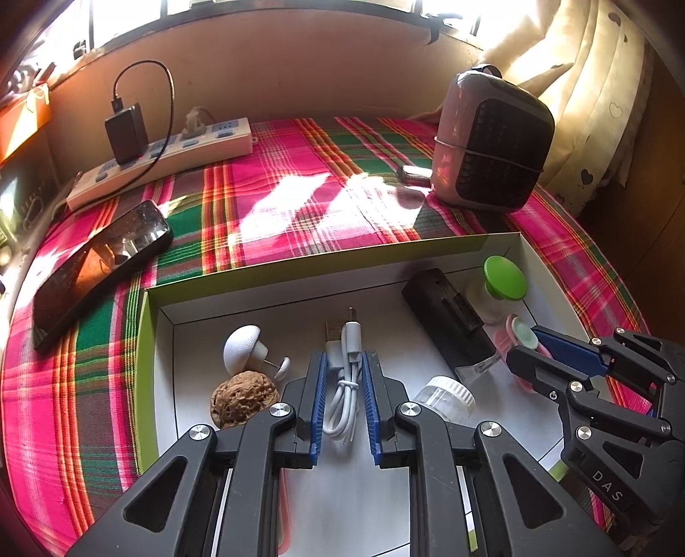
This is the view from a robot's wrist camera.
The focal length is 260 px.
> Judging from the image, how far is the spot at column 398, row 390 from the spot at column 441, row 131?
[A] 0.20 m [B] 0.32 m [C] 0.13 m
A
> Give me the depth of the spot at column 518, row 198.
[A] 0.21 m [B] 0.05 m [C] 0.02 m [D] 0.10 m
A
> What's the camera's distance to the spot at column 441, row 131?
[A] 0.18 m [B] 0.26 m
A
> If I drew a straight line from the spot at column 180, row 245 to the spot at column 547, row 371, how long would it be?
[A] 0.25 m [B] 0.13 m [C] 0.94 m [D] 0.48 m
A
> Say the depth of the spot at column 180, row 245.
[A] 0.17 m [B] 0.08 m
A
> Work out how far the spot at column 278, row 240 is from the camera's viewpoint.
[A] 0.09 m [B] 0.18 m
B
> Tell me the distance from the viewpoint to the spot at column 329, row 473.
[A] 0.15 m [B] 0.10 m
B
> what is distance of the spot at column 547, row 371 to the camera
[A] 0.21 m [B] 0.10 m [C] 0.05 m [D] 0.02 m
B
